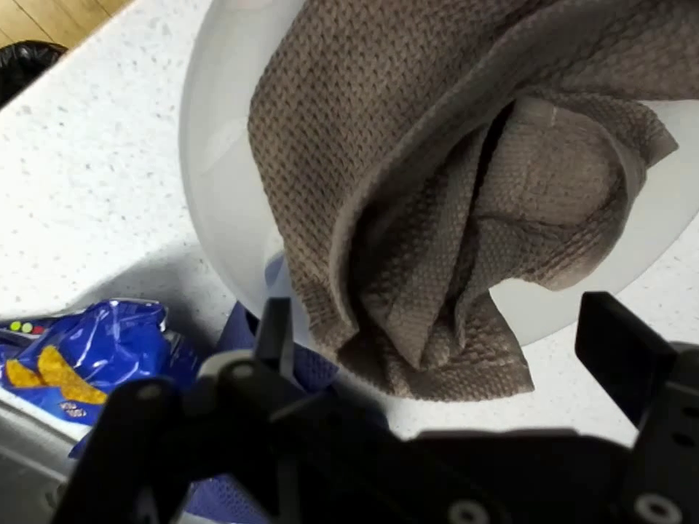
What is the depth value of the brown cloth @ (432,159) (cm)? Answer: It's about 20.5 centimetres away.
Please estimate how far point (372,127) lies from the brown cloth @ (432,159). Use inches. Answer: Roughly 1.1 inches in a straight line.
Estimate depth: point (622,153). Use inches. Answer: 8.8 inches, roughly.
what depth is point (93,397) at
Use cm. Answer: Roughly 25.8 centimetres from the viewpoint.
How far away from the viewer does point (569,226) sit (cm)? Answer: Approximately 23.9 centimetres.
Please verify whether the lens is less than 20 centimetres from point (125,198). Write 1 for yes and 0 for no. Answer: 0
